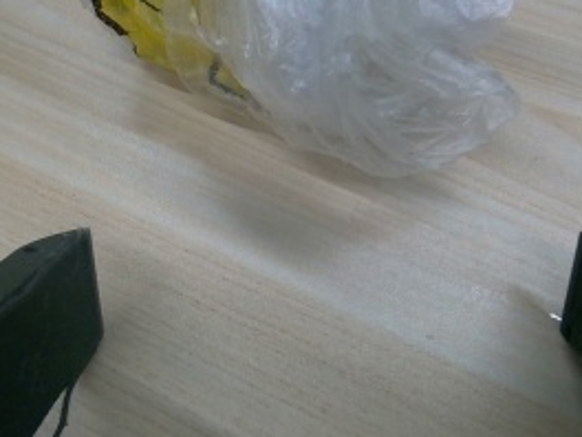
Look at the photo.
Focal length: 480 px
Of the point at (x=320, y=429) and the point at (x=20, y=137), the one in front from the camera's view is the point at (x=320, y=429).
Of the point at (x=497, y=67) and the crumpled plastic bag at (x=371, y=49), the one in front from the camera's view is the crumpled plastic bag at (x=371, y=49).
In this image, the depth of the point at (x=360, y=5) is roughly 0.084 m.
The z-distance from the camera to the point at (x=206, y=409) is 0.090 m.
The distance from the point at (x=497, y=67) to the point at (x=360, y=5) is 0.062 m.
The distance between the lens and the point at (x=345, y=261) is 0.103 m.
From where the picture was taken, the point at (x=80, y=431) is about 0.088 m away.
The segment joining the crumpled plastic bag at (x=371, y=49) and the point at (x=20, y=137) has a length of 0.088 m.
